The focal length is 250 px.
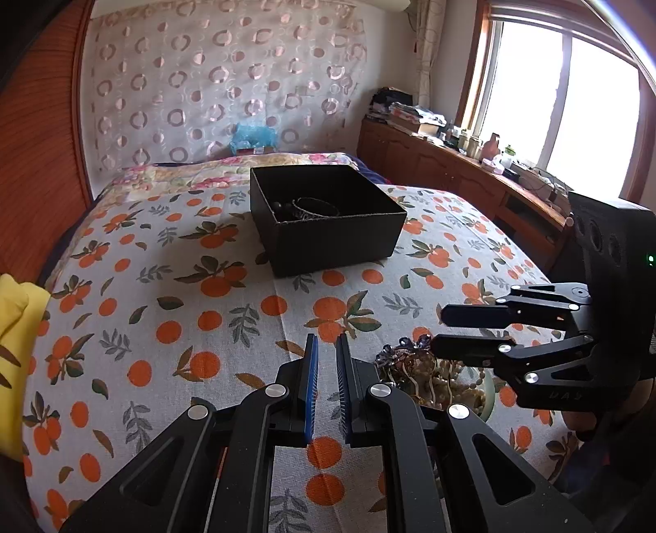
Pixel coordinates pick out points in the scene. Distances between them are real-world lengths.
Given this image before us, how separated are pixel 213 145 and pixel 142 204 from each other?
5.952ft

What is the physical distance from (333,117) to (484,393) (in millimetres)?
2259

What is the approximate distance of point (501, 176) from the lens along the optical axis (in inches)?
45.23

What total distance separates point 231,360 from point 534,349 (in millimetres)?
189

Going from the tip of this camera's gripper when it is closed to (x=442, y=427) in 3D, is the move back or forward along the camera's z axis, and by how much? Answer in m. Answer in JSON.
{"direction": "back", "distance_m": 0.067}

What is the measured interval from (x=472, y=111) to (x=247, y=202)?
6.926 feet

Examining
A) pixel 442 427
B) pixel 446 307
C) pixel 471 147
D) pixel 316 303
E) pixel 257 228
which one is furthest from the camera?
pixel 471 147

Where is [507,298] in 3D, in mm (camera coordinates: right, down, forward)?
(136, 14, 156)

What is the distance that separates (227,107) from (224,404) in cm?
210.0

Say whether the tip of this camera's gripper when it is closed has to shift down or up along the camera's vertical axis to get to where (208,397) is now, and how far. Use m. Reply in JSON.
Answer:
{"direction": "down", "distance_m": 0.040}

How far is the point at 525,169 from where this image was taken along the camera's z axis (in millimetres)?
1136

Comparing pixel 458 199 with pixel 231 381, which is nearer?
pixel 231 381

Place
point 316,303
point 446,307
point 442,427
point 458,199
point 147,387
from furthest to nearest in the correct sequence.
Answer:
point 458,199 > point 316,303 > point 446,307 > point 147,387 > point 442,427

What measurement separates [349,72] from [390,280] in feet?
7.274

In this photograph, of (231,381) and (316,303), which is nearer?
(231,381)

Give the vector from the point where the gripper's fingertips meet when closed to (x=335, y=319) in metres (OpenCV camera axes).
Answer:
(0.007, -0.003, 0.065)

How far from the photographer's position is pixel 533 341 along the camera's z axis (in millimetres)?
205

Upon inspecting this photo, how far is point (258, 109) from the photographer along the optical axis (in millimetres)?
1637

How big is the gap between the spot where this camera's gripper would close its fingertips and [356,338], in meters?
0.060

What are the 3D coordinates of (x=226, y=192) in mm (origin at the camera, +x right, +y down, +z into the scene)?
(-142, -123, 321)

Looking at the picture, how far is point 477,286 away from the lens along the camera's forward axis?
25.5 centimetres

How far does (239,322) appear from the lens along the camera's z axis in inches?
7.04

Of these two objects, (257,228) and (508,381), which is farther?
(257,228)

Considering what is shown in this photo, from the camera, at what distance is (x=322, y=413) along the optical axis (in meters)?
0.140

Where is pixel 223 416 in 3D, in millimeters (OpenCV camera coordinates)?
(-34, 44, 68)

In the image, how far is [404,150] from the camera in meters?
1.647

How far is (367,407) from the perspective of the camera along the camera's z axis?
0.243 ft
